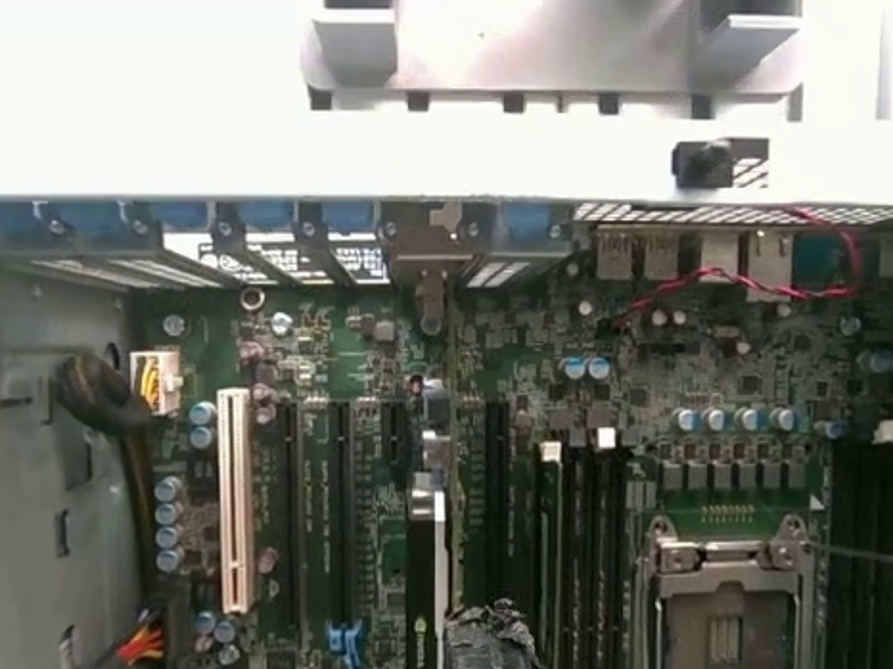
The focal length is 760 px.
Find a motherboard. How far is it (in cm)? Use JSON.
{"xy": [589, 451], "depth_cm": 29.7}
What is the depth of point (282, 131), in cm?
14.4
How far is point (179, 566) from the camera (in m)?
0.297
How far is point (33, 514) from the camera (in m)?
0.220
